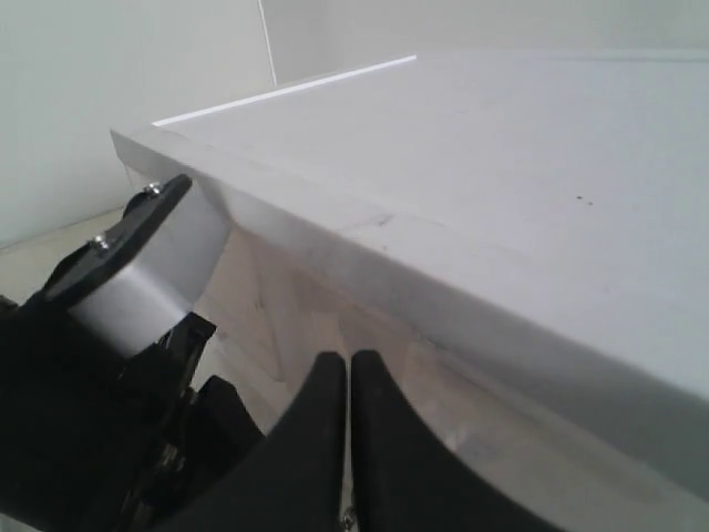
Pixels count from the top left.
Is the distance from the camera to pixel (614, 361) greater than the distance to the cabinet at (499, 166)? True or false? false
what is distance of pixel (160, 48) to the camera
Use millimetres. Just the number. 816
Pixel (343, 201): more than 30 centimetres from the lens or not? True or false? false
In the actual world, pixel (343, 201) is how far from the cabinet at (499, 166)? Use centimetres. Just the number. 5.4
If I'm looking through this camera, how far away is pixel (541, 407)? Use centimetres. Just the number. 10.0
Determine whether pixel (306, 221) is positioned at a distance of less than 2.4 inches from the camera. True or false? false
